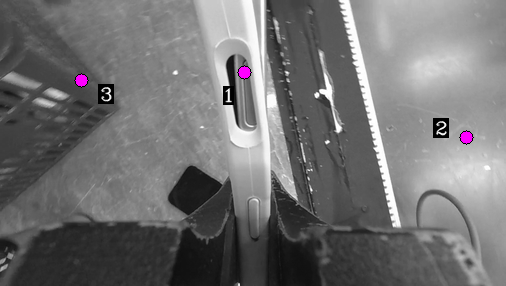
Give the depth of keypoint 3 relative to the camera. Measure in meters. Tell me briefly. Estimated at 0.289 meters.
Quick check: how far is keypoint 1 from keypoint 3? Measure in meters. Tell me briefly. About 0.304 meters.
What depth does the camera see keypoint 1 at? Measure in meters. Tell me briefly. Estimated at 0.063 meters.
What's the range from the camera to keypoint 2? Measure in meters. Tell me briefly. 0.408 meters or so.
